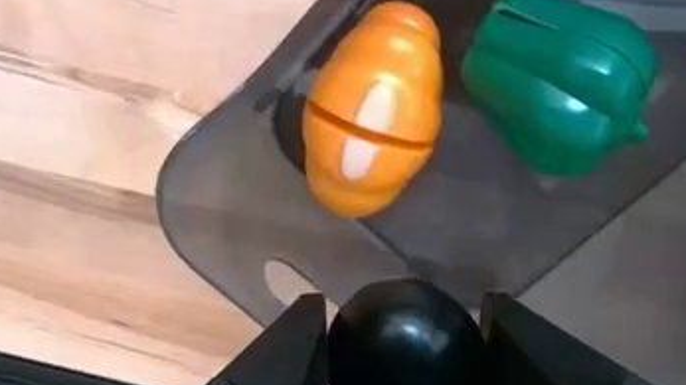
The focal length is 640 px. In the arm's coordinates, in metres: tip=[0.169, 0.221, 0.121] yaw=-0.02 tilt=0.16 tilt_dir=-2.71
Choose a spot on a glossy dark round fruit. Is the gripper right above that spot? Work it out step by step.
Glossy dark round fruit: pixel (402, 352)
Where the gripper would land: (413, 320)
Offset right in the image: about -0.001 m
Offset up in the image: about 0.007 m (as if seen from straight overhead; perspective puts the point's pixel below the landing spot)
Image right, in the arm's axes = (cos(yaw), sin(yaw)) = (cos(-0.02), sin(-0.02)) = (1.000, -0.020)
Image up, in the arm's axes = (-sin(yaw), cos(yaw)) = (0.020, 1.000)
Move = offset right * image right + offset up * image up = -0.001 * (1.000, -0.020) + 0.007 * (0.020, 1.000) = (-0.001, 0.007) m
Goal = tip + move = (0.169, 0.221) + (-0.001, 0.007) = (0.168, 0.228) m
Length of the move = sqrt((-0.001)^2 + 0.007^2) = 0.007 m
Lined up (within 0.02 m)? 0.007 < 0.02, so yes
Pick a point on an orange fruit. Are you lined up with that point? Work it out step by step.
Orange fruit: pixel (376, 101)
Where the gripper would land: (413, 320)
Offset right in the image: about -0.017 m
Offset up in the image: about 0.013 m
Image right, in the arm's axes = (cos(yaw), sin(yaw)) = (cos(-0.02), sin(-0.02)) = (1.000, -0.020)
Image up, in the arm's axes = (-sin(yaw), cos(yaw)) = (0.020, 1.000)
Move = offset right * image right + offset up * image up = -0.017 * (1.000, -0.020) + 0.013 * (0.020, 1.000) = (-0.017, 0.013) m
Goal = tip + move = (0.169, 0.221) + (-0.017, 0.013) = (0.152, 0.234) m
Length of the move = sqrt((-0.017)^2 + 0.013^2) = 0.021 m
Lined up (within 0.02 m)? 0.021 >= 0.02, so no
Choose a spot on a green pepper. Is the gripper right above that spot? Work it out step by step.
Green pepper: pixel (556, 76)
Where the gripper would land: (413, 320)
Offset right in the image: about 0.033 m
Offset up in the image: about 0.024 m
Image right, in the arm's axes = (cos(yaw), sin(yaw)) = (cos(-0.02), sin(-0.02)) = (1.000, -0.020)
Image up, in the arm's axes = (-sin(yaw), cos(yaw)) = (0.020, 1.000)
Move = offset right * image right + offset up * image up = 0.033 * (1.000, -0.020) + 0.024 * (0.020, 1.000) = (0.033, 0.023) m
Goal = tip + move = (0.169, 0.221) + (0.033, 0.023) = (0.202, 0.244) m
Length of the move = sqrt(0.033^2 + 0.023^2) = 0.040 m
Lined up (within 0.02 m)? 0.040 >= 0.02, so no
